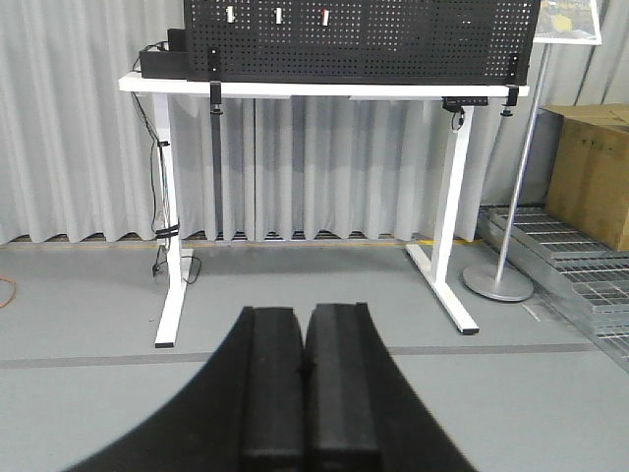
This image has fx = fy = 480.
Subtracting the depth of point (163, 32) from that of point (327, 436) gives -1.91 m.
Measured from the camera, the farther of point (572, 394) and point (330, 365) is point (572, 394).
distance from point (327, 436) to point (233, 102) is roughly 2.05 m
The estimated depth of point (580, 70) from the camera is 2.30 m.
